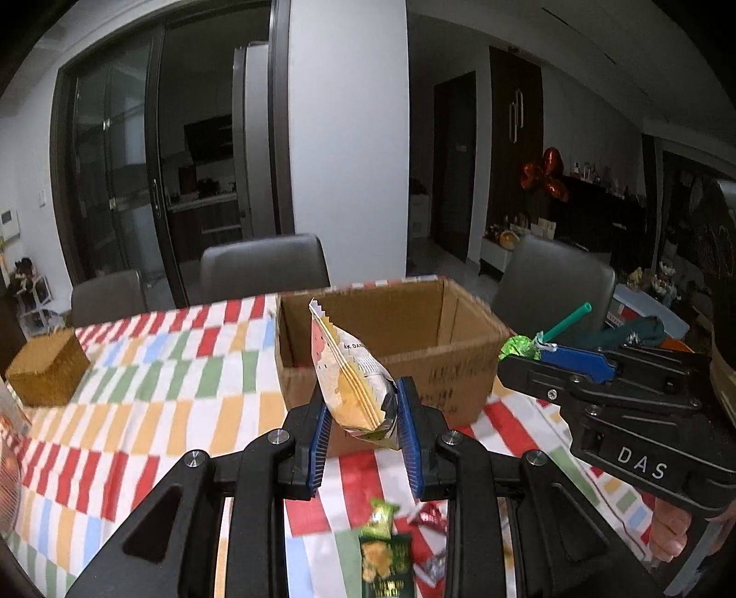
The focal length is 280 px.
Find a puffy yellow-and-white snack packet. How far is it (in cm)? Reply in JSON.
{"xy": [351, 381], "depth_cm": 9.0}
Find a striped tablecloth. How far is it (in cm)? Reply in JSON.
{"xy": [137, 405], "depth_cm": 34.1}
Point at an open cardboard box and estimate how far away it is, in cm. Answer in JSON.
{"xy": [414, 331], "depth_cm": 40.8}
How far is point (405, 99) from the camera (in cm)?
109.8
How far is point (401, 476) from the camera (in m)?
0.281
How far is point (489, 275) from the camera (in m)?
2.554
